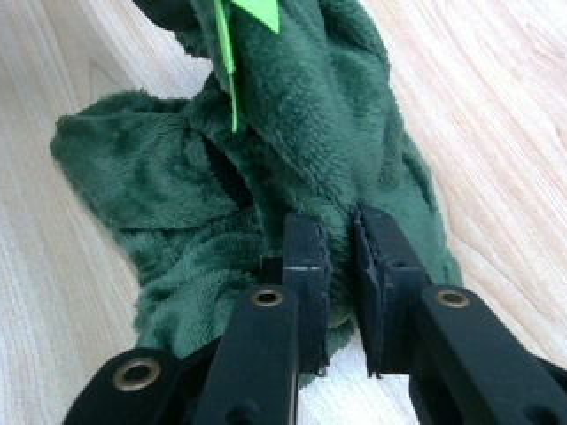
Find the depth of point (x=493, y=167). The camera is 22 cm from point (x=493, y=167).
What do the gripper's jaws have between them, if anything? The jaws are closed around a piece of fuzzy dark green fabric.
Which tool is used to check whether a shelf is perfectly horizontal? A spirit level
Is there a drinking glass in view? No, there is no drinking glass in view.
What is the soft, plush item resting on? It is resting on a pale surface with a wood-grain look.
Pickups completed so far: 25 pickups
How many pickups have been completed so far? 25 pickups
